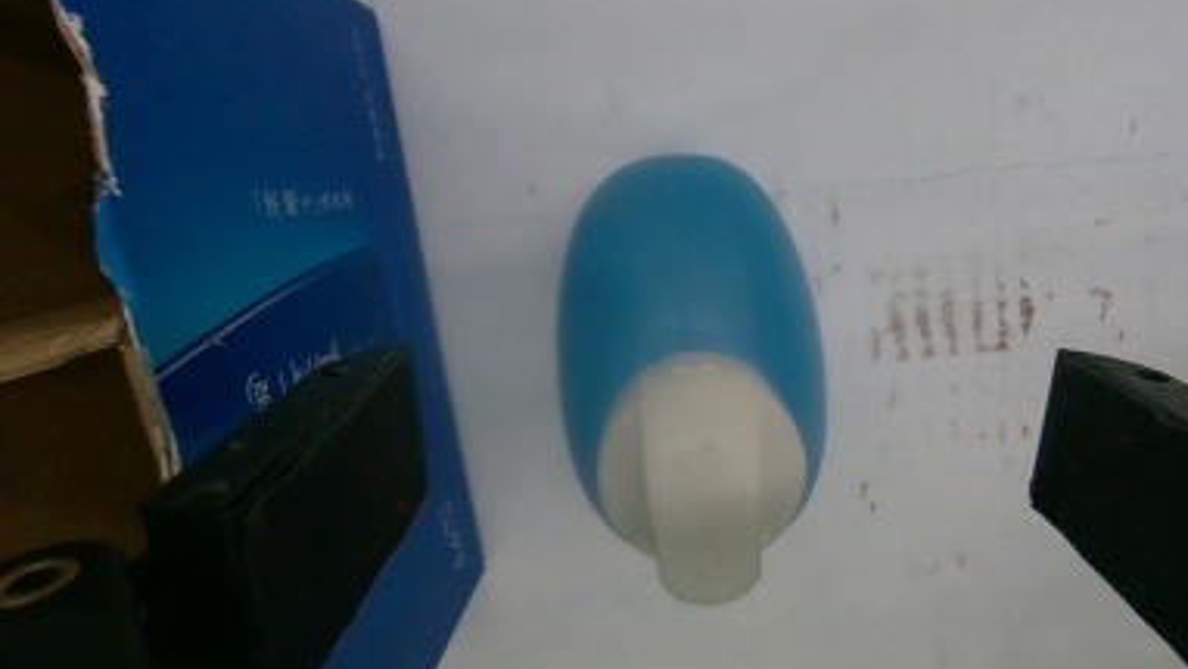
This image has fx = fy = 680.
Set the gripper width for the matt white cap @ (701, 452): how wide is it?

About 3.3 centimeters across.

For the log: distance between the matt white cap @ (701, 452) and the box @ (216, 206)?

roughly 13.0 centimeters

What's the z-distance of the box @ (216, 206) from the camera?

Maybe 15.5 centimeters.

